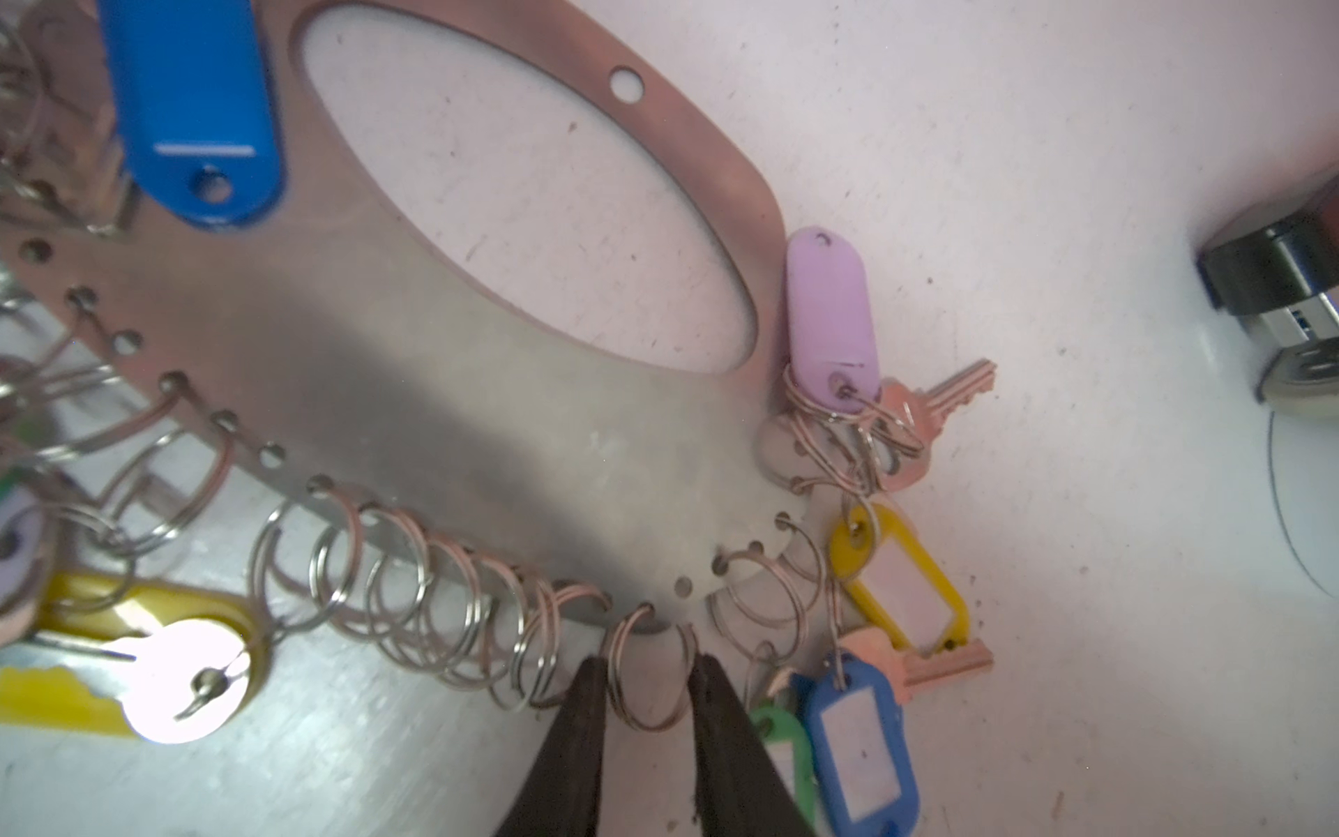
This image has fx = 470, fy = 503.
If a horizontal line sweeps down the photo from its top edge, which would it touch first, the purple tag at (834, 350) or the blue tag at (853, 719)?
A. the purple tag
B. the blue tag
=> A. the purple tag
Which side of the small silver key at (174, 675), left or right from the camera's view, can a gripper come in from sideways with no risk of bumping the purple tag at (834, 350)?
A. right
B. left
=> B. left
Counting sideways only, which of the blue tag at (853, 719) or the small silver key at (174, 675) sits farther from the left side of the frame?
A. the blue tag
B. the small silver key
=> A. the blue tag
